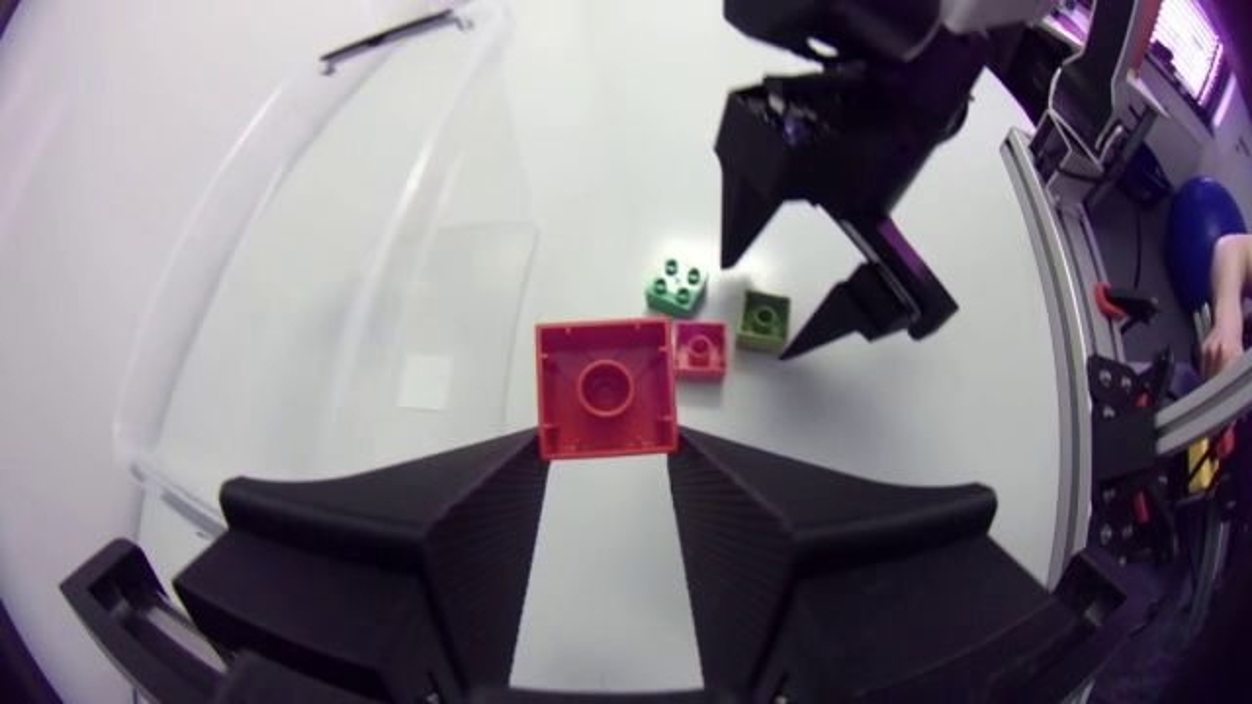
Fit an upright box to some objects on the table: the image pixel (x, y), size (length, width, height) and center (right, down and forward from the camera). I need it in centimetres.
green toy block: [677, 290], [3.4, 3.3, 2.2], [3.4, -3.8, 28.9] cm

